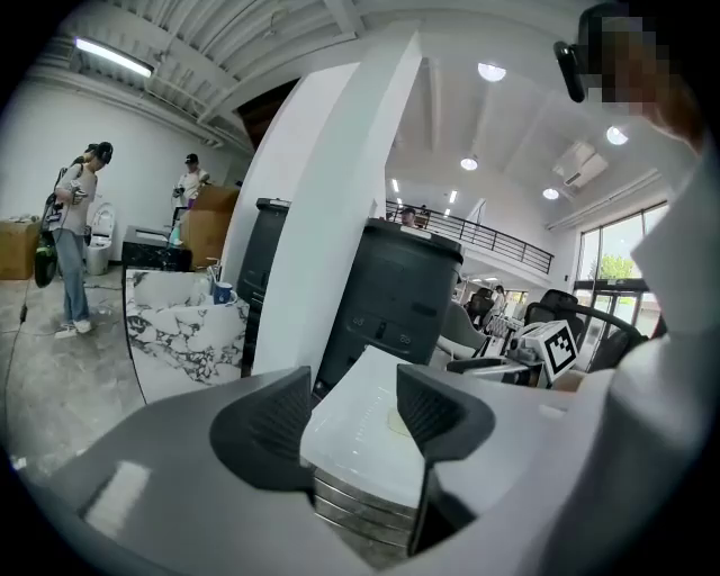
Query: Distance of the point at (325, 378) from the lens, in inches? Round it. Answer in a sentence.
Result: The depth of the point at (325, 378) is 34 in.
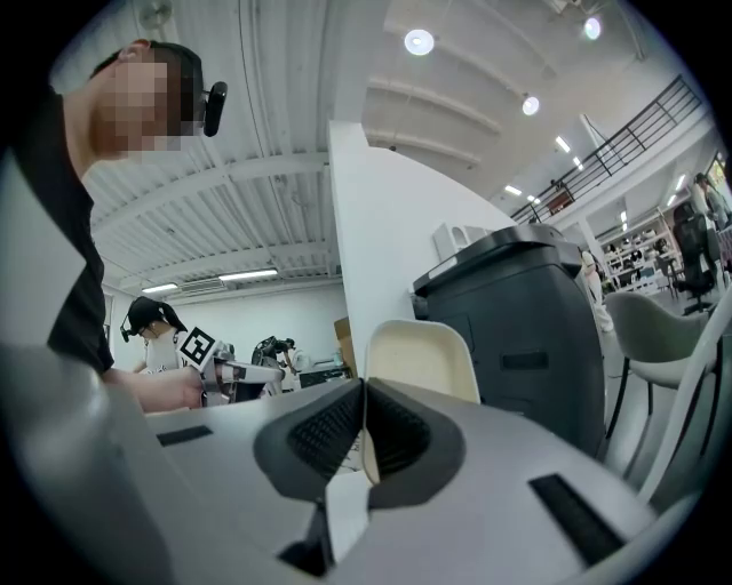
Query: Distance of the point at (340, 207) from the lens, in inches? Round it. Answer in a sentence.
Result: The depth of the point at (340, 207) is 29 in.
